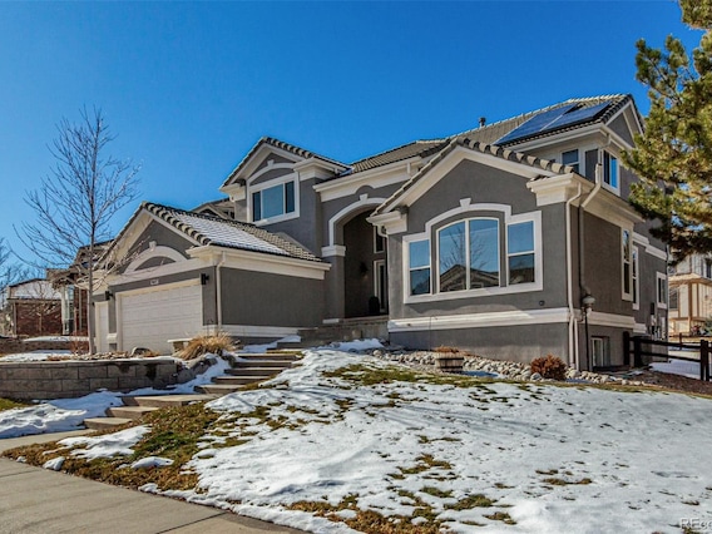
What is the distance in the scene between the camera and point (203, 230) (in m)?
18.1

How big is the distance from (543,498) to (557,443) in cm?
190

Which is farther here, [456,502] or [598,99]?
[598,99]

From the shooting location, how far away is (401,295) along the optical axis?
15703 mm

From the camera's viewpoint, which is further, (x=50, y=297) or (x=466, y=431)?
(x=50, y=297)

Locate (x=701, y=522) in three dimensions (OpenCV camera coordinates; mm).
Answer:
(2571, 1899, 4268)

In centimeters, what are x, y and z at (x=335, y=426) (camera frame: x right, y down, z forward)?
(-27, 209, 751)

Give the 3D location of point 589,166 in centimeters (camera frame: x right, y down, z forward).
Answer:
(670, -289, 1646)

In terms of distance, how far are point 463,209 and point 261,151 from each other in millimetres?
10685

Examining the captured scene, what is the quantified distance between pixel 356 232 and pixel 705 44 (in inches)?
498

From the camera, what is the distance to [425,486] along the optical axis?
17.4 feet

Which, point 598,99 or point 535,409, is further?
point 598,99

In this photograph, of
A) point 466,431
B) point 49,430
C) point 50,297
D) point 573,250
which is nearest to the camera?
point 466,431

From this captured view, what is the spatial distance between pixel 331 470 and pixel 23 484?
3.36m

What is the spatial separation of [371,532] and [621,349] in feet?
42.6

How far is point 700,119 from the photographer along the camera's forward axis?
11.3 m

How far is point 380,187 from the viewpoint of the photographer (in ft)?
64.1

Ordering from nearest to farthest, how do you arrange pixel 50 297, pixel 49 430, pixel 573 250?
pixel 49 430, pixel 573 250, pixel 50 297

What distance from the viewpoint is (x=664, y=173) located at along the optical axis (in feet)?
42.3

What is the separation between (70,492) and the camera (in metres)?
5.90

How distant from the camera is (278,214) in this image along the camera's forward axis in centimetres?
2221

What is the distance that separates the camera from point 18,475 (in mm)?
6604

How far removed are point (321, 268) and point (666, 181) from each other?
36.3ft
